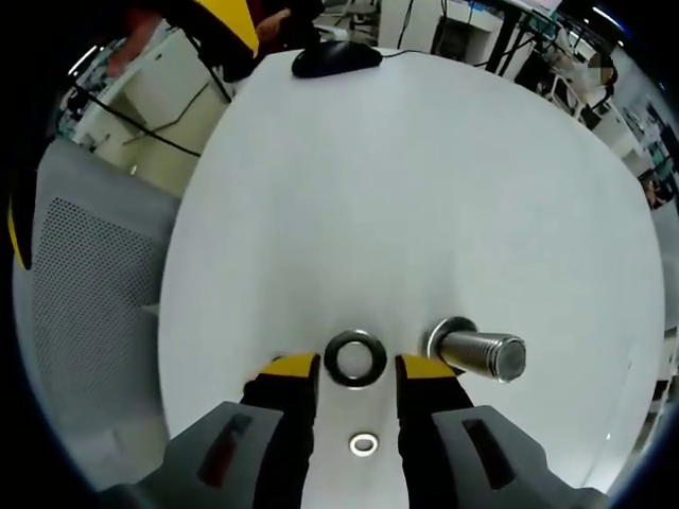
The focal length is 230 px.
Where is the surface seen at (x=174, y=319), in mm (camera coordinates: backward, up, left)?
(-129, -45, 130)

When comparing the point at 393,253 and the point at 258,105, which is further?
the point at 258,105

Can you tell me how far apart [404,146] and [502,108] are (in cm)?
17.8

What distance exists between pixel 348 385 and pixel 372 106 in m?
0.23

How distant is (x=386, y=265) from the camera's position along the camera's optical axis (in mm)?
135

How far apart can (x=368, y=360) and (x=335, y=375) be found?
0.84 inches

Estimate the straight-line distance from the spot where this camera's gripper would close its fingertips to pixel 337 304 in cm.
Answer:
3.7

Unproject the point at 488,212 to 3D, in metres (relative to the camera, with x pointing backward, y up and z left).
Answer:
(-0.144, 0.036, -0.107)

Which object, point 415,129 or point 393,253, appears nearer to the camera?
point 393,253

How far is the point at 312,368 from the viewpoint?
3.42 inches

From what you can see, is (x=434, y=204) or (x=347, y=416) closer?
(x=347, y=416)

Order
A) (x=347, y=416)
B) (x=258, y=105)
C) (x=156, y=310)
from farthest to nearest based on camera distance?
(x=258, y=105) > (x=156, y=310) > (x=347, y=416)

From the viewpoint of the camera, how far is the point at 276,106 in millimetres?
180

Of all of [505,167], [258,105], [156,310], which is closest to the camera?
[156,310]

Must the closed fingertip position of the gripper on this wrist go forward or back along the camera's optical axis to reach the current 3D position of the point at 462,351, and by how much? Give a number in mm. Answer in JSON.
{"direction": "back", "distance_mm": 41}

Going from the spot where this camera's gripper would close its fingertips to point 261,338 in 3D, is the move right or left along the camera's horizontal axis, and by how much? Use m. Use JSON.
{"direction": "left", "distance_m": 0.056}

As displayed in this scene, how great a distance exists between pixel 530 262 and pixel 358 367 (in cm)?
15.0

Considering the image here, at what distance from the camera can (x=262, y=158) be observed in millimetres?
161

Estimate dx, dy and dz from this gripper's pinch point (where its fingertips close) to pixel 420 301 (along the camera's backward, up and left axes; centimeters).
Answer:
(-0.3, 3.7, -4.0)

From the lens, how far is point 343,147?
16.0 cm

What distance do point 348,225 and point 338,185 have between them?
3.2 cm

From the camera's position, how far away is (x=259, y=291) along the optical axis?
0.13 meters

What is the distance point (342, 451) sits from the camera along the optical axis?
10.4cm

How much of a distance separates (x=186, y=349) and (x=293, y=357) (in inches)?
3.85

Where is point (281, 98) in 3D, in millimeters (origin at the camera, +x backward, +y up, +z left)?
(-184, 169, 68)

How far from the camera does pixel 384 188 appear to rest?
0.15 metres

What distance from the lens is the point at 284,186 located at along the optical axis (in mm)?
152
